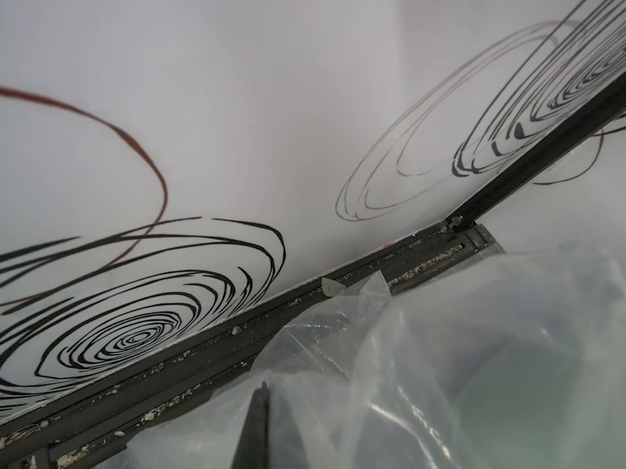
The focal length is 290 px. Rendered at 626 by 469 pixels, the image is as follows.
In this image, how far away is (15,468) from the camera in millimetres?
201

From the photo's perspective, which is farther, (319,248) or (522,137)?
(522,137)

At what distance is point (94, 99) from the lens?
7.6 centimetres

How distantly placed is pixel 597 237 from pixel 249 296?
0.47m

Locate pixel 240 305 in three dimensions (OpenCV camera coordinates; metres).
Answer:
(-0.086, 0.077, 0.331)

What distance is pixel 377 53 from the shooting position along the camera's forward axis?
0.13 metres

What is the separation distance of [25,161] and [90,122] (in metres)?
0.02

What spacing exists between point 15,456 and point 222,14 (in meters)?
0.35

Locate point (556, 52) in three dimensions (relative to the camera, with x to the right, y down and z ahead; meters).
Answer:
(0.170, -0.122, 0.240)

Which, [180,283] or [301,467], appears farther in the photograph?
[180,283]

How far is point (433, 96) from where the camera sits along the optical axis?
192mm

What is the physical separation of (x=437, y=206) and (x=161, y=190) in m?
0.42

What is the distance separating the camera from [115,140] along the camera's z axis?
9.0 centimetres

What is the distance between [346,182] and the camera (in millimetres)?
225

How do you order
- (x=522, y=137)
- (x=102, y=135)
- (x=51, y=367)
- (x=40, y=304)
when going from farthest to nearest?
(x=522, y=137), (x=51, y=367), (x=40, y=304), (x=102, y=135)

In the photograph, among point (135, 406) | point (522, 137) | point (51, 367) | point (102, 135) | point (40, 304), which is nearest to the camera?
point (102, 135)

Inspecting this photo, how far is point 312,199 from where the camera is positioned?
215 mm

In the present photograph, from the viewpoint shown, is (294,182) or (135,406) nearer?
(294,182)

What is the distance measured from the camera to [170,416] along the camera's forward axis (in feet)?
0.85

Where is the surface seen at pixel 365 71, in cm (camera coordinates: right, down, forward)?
(2.2, -6.8, 13.7)

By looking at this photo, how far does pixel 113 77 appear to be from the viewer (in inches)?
2.96

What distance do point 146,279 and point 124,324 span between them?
65 millimetres

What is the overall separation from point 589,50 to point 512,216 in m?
0.30
